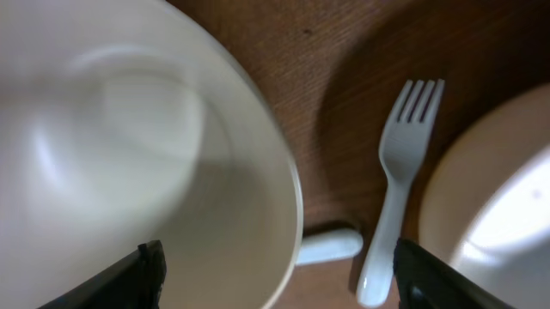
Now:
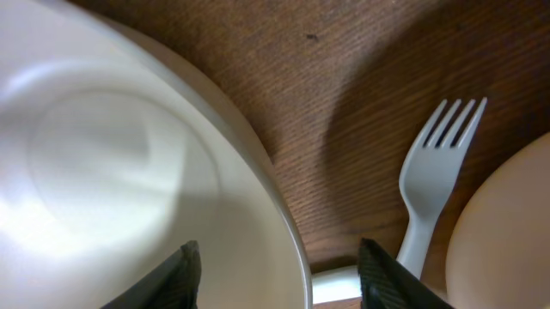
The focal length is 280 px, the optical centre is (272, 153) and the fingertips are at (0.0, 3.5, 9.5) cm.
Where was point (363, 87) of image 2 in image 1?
[348, 73]
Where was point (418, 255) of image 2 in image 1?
[397, 217]
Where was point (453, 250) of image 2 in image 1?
[425, 209]
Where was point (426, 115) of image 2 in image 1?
[396, 93]
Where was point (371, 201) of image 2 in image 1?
[357, 170]
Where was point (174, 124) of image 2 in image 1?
[196, 100]
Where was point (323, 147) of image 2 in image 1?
[316, 122]
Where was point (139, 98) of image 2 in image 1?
[172, 77]
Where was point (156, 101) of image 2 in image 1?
[185, 80]
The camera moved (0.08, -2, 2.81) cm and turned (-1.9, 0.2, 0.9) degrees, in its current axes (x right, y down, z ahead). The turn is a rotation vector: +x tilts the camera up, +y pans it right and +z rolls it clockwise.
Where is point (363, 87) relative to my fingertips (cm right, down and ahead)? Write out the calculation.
Match in image 1: (348, 73)
Lens distortion: small
With the camera's turn undone = (348, 73) rotated by (1.9, -0.2, -0.9) degrees = (346, 62)
Shift in y = 62 − 87 = -25 px
Pixels from centre = 62 − 153 = -91 px
Depth = (focal length × move down − pixels from centre × move ahead) ÷ shift = (280 × (-2) − (-91) × 2.81) ÷ (-25) = (-560 − (-255.71)) ÷ (-25) = -304.29 ÷ (-25) = 12.2 cm
Right of the camera = (x − centre x) × depth ÷ focal length = (363 − 272) × 12.2 ÷ 280 = 4.0 cm
Down from the camera = (y − centre y) × depth ÷ focal length = (87 − 153) × 12.2 ÷ 280 = -2.9 cm
Offset = (right, down, depth) − fingertips = (4.0, -2.9, 12.2) − (0.0, 3.5, 9.5) = (4.0, -6.4, 2.7) cm
Between the fingers? no
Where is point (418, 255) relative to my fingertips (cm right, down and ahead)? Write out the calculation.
Match in image 1: (397, 217)
Lens distortion: small
With the camera's turn undone = (397, 217) rotated by (1.9, -0.2, -0.9) degrees = (396, 205)
Shift in y = 205 − 255 = -50 px
Pixels from centre = 205 − 153 = 52 px
Depth = (focal length × move down − pixels from centre × move ahead) ÷ shift = (280 × (-2) − 52 × 2.81) ÷ (-50) = (-560 − 146.12) ÷ (-50) = -706.12 ÷ (-50) = 14.1 cm
Right of the camera ≈ 7.5 cm
Down from the camera ≈ 5.2 cm
Offset = (right, down, depth) − fingertips = (7.5, 5.2, 14.1) − (0.0, 3.5, 9.5) = (7.5, 1.7, 4.6) cm
Between the fingers? no
